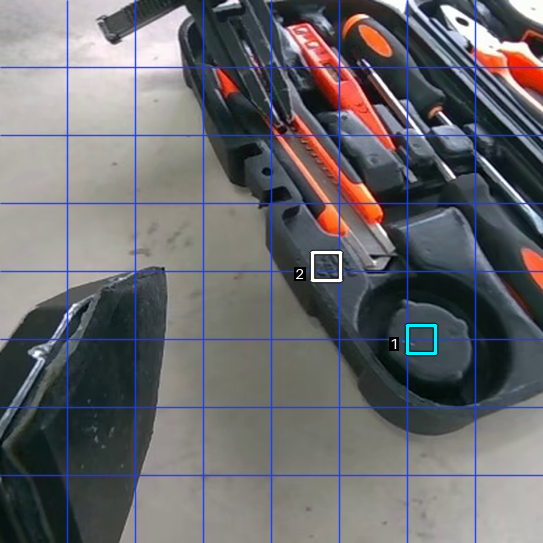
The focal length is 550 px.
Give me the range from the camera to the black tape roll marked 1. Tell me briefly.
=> Roughly 0.207 m from the viewpoint.
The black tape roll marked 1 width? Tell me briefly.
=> Maybe 0.032 m.
